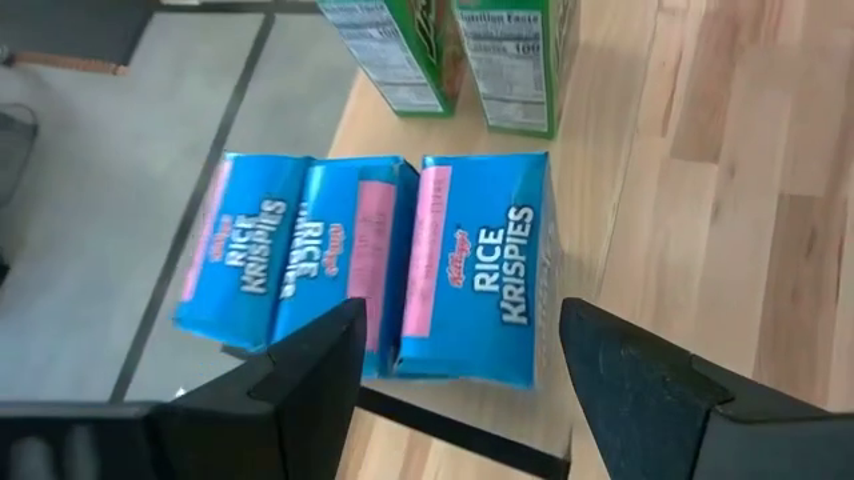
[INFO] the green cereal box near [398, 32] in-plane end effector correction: Left: 2.6 centimeters; up: 8.1 centimeters
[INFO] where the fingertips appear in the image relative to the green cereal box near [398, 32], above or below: Below
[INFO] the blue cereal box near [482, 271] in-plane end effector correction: Right: 0.5 centimeters; up: 0.6 centimeters
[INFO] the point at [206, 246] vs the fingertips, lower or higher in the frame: Higher
